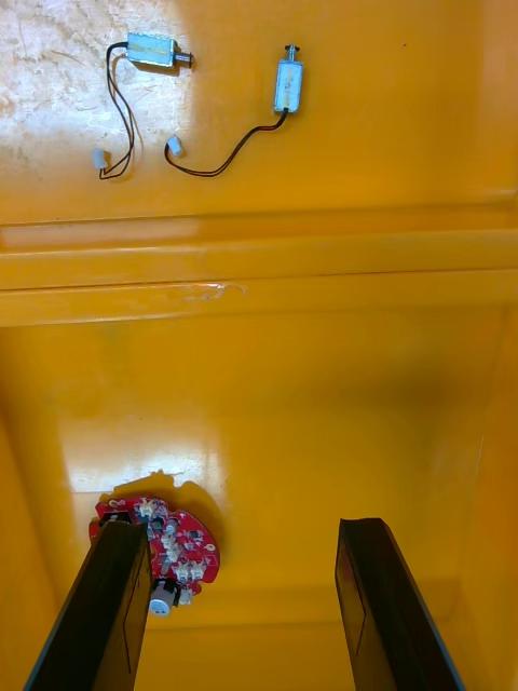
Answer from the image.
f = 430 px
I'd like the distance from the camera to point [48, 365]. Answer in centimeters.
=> 24.8 cm from the camera.
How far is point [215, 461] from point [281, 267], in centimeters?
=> roughly 15.6 cm
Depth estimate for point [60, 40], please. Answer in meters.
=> I'd say 0.191 m.
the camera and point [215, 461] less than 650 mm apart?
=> yep
